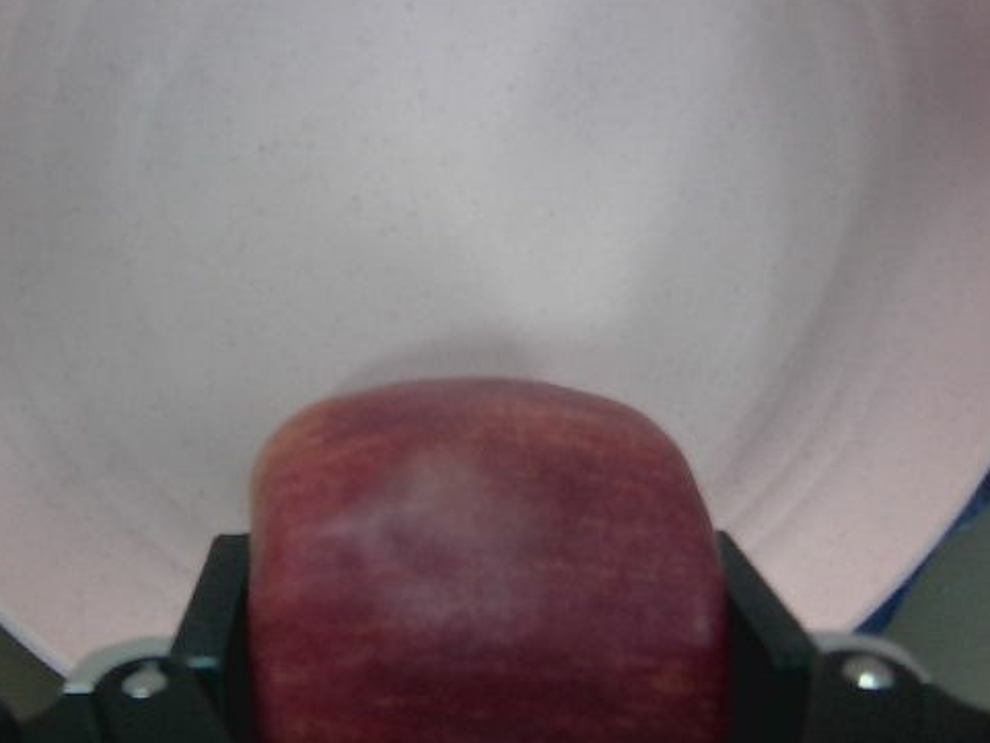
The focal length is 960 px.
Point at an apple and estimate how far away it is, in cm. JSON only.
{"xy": [488, 630], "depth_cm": 11.9}
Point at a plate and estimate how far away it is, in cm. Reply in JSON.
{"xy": [194, 147], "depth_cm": 16.3}
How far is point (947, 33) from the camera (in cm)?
15.3
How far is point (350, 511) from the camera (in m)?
0.13
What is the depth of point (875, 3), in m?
0.16
